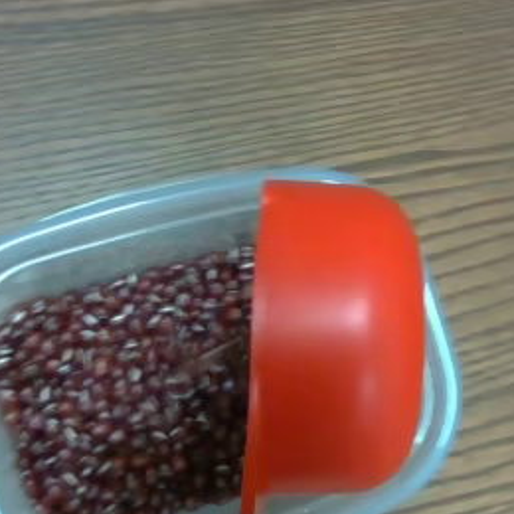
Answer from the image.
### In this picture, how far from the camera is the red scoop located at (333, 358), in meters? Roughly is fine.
approx. 0.10 m

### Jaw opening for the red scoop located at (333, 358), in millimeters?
approx. 29 mm

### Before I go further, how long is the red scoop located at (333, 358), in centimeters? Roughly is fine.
approx. 6 cm

